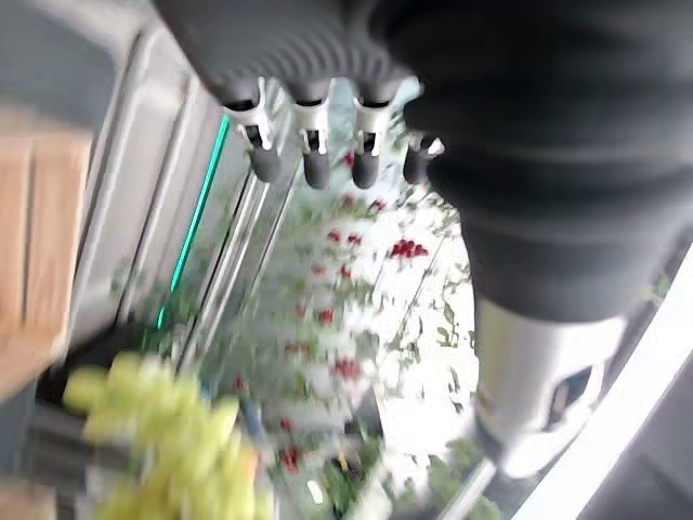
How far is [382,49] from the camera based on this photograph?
7.1cm

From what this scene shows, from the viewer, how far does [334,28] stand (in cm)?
6.7

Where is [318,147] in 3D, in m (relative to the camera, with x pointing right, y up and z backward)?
(-0.017, 0.063, -0.165)

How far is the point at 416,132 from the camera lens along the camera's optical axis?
7.4 cm

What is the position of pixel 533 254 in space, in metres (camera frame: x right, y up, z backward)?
(0.033, 0.005, -0.062)

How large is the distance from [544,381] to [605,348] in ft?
0.05

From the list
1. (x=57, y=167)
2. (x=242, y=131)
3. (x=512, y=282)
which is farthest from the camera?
(x=57, y=167)

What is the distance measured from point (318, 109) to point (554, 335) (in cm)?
12.1

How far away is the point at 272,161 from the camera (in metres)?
0.16

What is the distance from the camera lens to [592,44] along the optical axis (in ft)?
0.15

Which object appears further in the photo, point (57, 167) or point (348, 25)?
point (57, 167)

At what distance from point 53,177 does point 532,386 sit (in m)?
0.42

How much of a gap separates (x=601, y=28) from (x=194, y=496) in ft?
0.69

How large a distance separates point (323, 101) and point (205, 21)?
7.2 centimetres

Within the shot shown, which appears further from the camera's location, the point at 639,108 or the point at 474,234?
the point at 474,234

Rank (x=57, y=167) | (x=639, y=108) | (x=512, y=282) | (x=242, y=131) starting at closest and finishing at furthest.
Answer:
(x=639, y=108)
(x=512, y=282)
(x=242, y=131)
(x=57, y=167)

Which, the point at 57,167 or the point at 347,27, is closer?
the point at 347,27

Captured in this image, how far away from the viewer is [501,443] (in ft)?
0.30

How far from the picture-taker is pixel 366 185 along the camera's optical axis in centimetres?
17.7

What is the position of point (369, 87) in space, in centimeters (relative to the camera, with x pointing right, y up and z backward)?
(0.5, 5.4, -9.6)

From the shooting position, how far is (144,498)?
16.7 cm

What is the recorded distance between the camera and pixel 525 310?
7.0 centimetres
